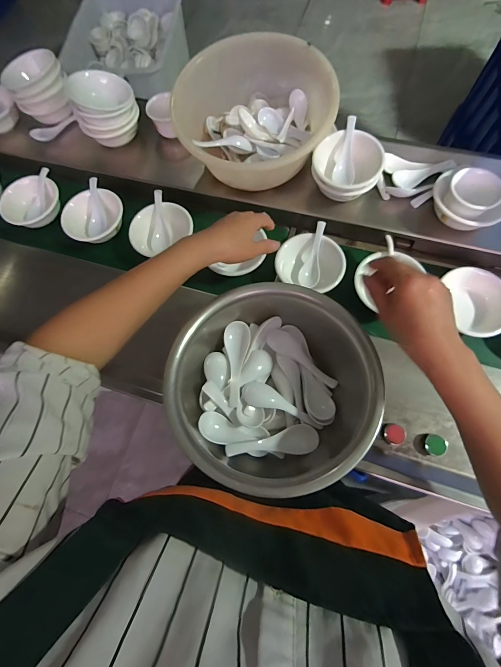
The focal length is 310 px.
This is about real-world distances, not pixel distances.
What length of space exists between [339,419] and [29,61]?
0.885 meters

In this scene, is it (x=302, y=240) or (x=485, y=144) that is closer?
(x=302, y=240)

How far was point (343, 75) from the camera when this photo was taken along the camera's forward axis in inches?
73.98

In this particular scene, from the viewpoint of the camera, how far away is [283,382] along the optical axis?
0.432m

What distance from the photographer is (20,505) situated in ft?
0.657

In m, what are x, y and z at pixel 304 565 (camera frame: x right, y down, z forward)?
(0.038, 0.164, 0.218)

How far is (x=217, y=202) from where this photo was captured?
2.377ft

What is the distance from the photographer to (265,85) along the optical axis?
567 mm

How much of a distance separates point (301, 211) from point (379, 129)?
5.218 ft

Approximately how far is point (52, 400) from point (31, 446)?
0.147 ft

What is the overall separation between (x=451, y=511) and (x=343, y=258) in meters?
0.484

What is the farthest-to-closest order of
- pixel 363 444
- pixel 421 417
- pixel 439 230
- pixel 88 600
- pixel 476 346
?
pixel 439 230 > pixel 476 346 > pixel 421 417 > pixel 363 444 > pixel 88 600

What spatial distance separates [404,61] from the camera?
1896mm

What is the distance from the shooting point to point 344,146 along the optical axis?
522 millimetres

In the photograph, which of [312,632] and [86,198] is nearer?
[312,632]

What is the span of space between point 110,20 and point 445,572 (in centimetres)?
282.6

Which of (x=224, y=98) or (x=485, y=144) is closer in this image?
(x=224, y=98)

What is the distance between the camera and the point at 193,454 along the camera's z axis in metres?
0.326

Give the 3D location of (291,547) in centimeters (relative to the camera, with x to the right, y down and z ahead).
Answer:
(3.0, 15.9, 22.8)

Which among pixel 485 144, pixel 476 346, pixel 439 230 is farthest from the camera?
pixel 485 144

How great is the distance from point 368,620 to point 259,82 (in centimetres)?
74.3

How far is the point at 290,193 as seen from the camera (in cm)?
58.1

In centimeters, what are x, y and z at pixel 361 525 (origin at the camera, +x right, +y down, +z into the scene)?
(9.6, 16.7, 26.7)
